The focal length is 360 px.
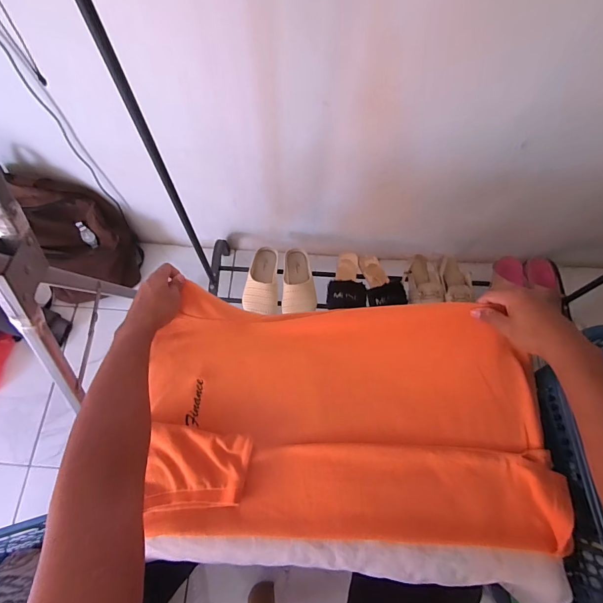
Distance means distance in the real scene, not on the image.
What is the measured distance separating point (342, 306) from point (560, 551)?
71.7cm

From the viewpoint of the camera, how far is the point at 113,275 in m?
1.176

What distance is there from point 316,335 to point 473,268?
870mm

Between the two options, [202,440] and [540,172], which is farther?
[540,172]

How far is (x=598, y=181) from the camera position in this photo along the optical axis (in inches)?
39.13

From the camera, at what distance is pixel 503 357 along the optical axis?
571 millimetres

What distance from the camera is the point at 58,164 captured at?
99.3 centimetres

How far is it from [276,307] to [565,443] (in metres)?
0.724

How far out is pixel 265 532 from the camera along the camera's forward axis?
471 mm

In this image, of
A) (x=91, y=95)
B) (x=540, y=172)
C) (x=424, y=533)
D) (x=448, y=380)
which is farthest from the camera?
(x=540, y=172)

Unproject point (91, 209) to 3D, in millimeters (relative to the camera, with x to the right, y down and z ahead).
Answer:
(-643, -276, 1106)

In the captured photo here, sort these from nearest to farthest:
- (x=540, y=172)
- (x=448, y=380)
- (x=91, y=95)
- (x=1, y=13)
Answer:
(x=448, y=380), (x=1, y=13), (x=91, y=95), (x=540, y=172)

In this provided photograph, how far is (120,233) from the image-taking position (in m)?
1.164

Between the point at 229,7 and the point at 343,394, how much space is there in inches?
26.37

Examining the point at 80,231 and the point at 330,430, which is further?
the point at 80,231

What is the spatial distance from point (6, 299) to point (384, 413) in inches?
19.65

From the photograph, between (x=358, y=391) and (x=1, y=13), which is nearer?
(x=358, y=391)

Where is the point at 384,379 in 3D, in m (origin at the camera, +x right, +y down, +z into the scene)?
(0.129, 0.125, 0.561)

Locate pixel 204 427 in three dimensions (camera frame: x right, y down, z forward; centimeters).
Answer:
(-14.7, 19.0, 52.1)

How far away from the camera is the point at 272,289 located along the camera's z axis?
1063mm

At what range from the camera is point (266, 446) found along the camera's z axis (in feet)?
1.678

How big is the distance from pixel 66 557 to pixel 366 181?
1019 mm

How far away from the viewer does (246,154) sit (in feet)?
3.040
